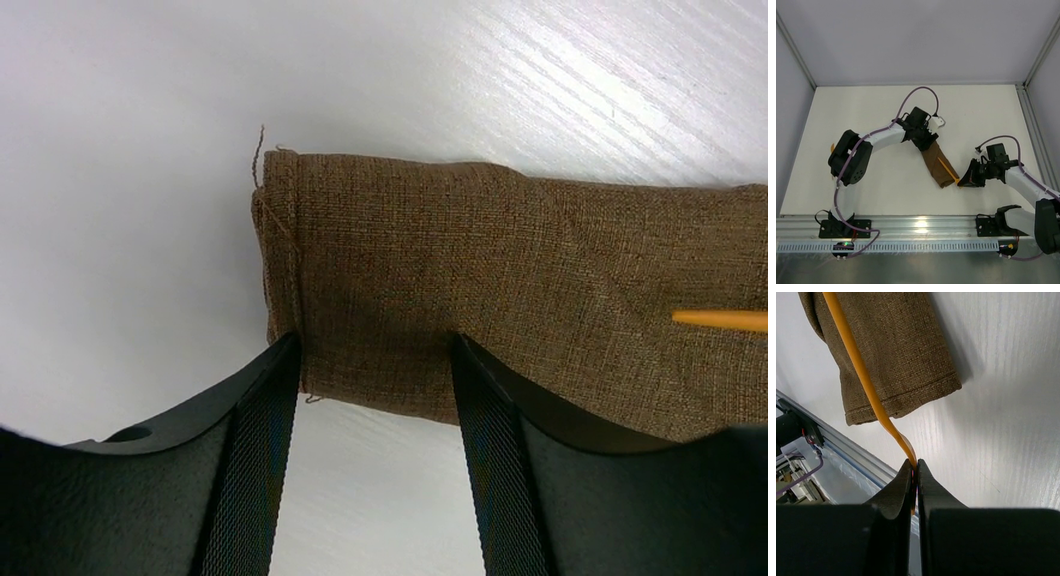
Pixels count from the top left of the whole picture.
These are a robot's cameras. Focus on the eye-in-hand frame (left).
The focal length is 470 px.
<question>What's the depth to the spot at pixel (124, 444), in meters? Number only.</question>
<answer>0.067</answer>
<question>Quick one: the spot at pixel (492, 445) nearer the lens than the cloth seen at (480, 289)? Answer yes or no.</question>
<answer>yes</answer>
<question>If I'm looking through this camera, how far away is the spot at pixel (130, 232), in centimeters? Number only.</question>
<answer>15.9</answer>
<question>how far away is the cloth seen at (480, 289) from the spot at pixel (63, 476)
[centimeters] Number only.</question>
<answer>11.3</answer>
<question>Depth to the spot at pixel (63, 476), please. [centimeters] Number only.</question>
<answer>4.5</answer>
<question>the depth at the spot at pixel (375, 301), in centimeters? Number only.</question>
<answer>14.0</answer>
